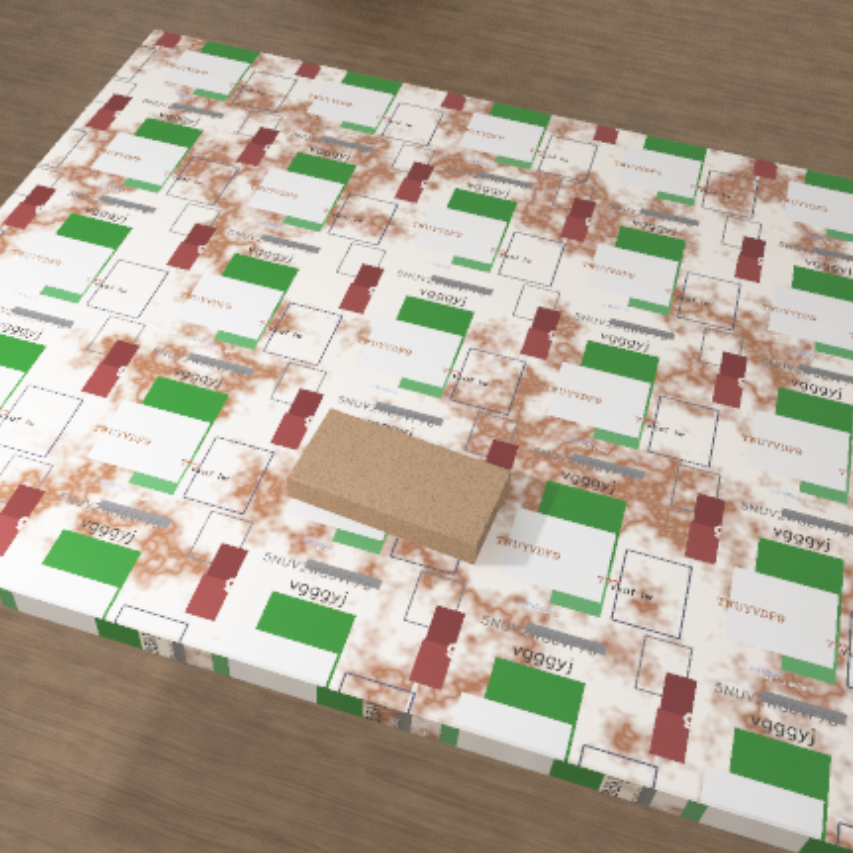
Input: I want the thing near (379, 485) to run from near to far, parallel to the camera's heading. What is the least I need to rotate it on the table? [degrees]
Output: 73
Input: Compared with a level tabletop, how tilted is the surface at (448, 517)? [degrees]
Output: 0
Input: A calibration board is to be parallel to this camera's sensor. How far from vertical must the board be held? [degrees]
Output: 49
